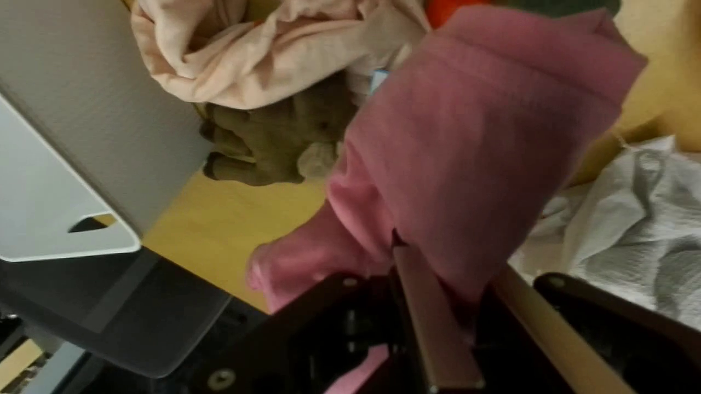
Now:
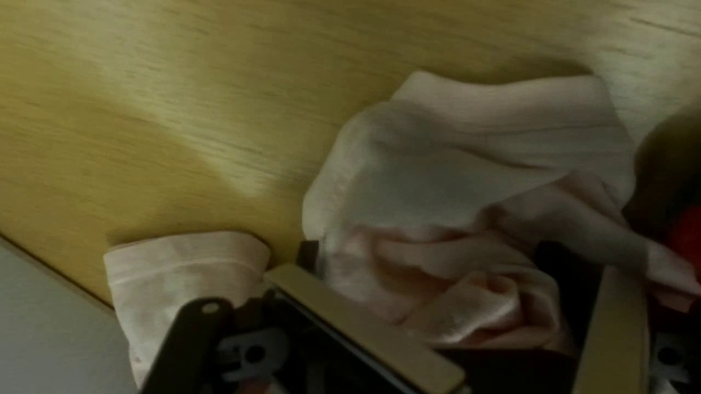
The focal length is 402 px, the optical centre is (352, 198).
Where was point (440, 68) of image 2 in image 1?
out of view
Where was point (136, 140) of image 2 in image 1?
out of view
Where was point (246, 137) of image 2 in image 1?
out of view
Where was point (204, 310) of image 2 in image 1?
on the gripper
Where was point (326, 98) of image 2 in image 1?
out of view
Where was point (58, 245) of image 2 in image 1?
out of view
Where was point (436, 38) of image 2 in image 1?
out of view
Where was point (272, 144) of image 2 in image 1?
out of view
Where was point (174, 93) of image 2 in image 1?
out of view
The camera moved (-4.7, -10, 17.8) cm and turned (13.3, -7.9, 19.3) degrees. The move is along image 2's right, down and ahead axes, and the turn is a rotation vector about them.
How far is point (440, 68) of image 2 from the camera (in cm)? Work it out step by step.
Match in image 1: out of view, so can't triangulate
Depth by eye ≈ 13.6 cm
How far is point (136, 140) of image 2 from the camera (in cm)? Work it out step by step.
Match in image 1: out of view, so can't triangulate
Depth by eye ≈ 17.9 cm
